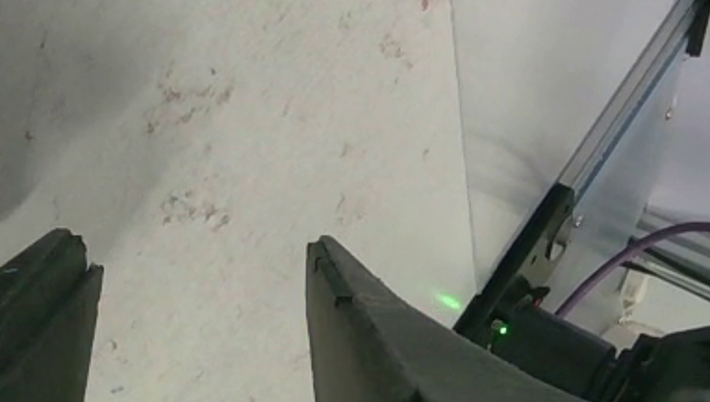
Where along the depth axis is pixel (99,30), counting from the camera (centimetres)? 14.9
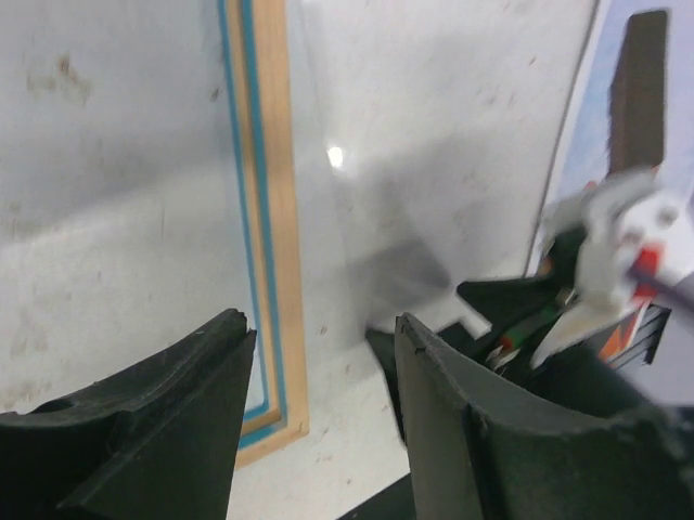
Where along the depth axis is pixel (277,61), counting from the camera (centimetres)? 20.7
